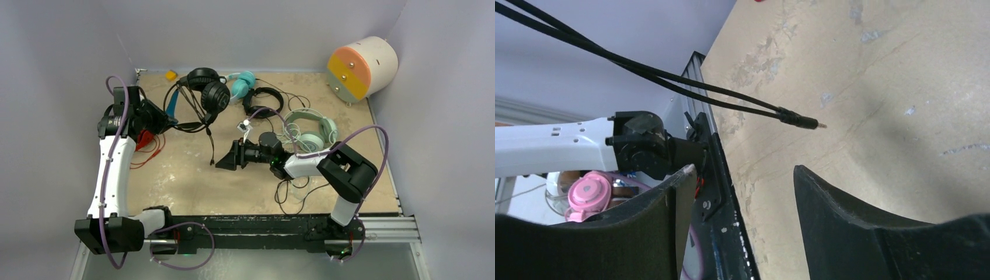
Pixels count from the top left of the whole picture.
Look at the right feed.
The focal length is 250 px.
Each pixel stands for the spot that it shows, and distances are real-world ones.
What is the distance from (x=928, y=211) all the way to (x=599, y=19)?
2.001ft

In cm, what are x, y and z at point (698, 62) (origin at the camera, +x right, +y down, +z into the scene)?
(-11.3, -18.9, 58.7)

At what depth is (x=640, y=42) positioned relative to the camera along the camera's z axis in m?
0.56

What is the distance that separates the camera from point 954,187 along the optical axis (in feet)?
0.53

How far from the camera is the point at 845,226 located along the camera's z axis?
0.231 feet

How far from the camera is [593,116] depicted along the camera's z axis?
0.66 metres

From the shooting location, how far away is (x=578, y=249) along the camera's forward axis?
0.05 meters

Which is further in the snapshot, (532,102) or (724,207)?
(532,102)

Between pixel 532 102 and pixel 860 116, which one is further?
pixel 532 102

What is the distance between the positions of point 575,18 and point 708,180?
41.7 centimetres

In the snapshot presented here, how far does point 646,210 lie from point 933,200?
7.19 inches

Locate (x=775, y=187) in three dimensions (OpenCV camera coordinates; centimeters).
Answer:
(3.3, 5.0, 29.8)

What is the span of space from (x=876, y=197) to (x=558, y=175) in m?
0.77

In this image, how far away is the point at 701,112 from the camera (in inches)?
20.00

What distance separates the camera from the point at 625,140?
330 millimetres

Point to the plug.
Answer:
(799, 122)

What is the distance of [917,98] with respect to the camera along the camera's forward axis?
19.1cm

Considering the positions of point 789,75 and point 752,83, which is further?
point 752,83
